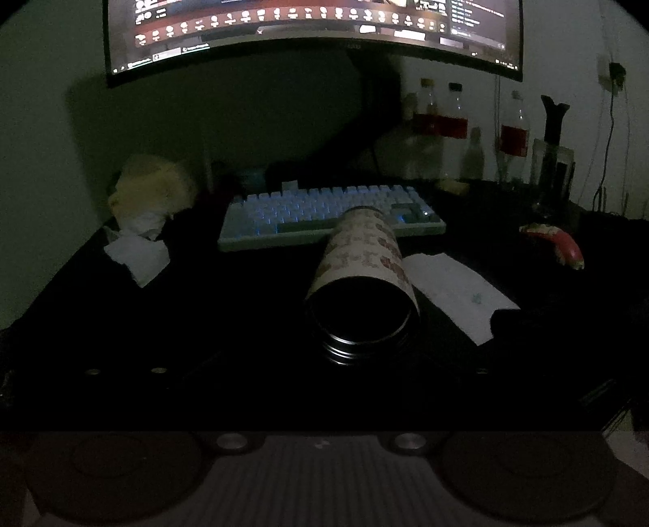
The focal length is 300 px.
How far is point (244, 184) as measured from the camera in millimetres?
538

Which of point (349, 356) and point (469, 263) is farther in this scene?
point (469, 263)

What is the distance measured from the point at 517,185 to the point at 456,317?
560 millimetres

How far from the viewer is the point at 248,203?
44.5cm

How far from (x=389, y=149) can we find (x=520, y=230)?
0.34 meters

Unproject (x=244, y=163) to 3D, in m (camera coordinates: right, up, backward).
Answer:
(-0.169, 0.239, -0.609)

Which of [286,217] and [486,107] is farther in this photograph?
[486,107]

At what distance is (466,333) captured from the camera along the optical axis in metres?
0.26

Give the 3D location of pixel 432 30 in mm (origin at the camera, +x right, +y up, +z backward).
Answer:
(147, 328, -289)

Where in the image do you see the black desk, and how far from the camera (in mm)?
[227, 308], 300 mm

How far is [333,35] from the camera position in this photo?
291 mm

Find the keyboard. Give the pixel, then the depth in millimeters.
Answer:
(324, 214), 410 millimeters

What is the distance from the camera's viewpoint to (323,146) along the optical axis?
2.004ft

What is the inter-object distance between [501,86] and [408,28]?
521 mm

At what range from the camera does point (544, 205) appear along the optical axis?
50.5 centimetres

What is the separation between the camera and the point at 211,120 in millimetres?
549

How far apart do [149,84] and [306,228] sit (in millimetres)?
500

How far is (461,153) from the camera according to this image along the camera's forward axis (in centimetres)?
67.0

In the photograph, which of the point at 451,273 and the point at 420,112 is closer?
the point at 451,273
